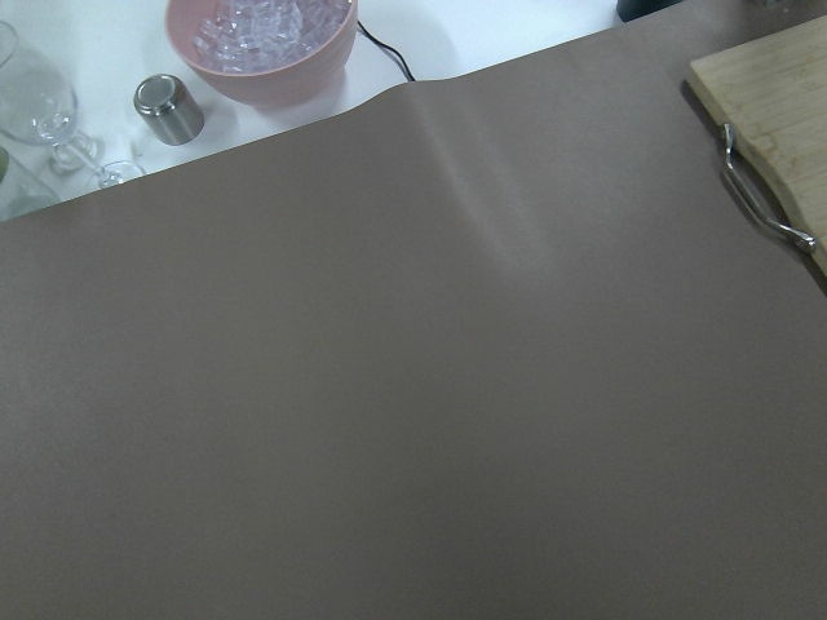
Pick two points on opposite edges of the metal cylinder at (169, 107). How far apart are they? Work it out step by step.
True size ≈ 5.3 cm
Opposite edges: (149, 124), (188, 93)
Apparent size = √((188 − 149)² + (124 − 93)²) = 50 px
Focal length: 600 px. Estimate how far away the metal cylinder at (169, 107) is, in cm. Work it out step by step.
Depth = focal length × true size / apparent size = 600 × 5.3 / 50 = 63.6 cm
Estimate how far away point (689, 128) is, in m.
0.480
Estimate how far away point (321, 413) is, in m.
0.424
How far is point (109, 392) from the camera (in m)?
0.449
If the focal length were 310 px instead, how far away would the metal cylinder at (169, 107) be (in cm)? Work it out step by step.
Depth = focal length × true size / apparent size = 310 × 5.3 / 50 = 32.9 cm
